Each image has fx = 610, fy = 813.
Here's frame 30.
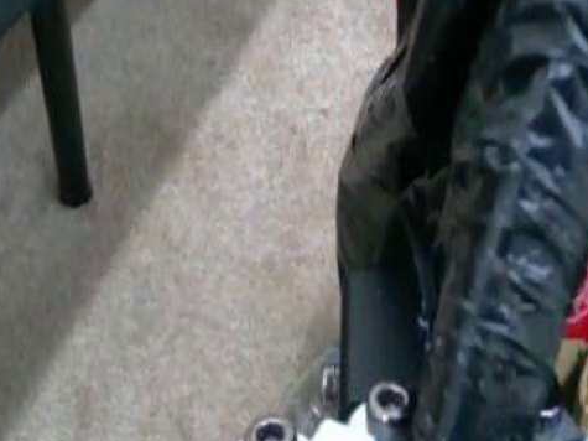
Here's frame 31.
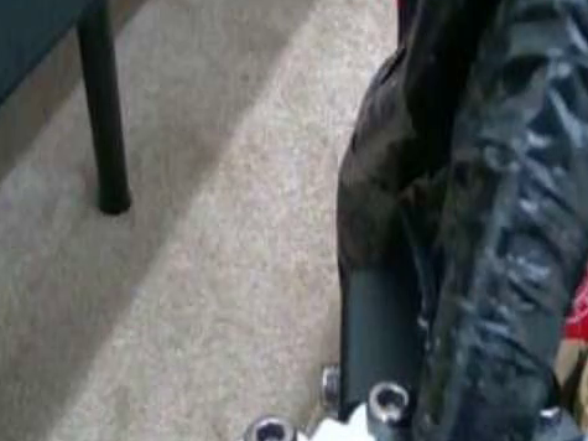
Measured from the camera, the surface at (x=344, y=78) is 69.3 centimeters away.
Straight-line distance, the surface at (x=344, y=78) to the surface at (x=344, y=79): 0.3 centimeters.
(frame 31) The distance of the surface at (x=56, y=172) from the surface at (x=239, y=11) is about 26.3 centimeters.
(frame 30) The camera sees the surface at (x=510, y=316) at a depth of 7.6 centimeters.
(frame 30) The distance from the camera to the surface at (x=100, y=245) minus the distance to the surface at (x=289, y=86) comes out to -13.3 centimeters.
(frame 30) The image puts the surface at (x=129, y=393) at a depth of 46.6 centimeters.
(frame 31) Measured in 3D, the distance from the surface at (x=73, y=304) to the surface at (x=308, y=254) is 19.9 centimeters.
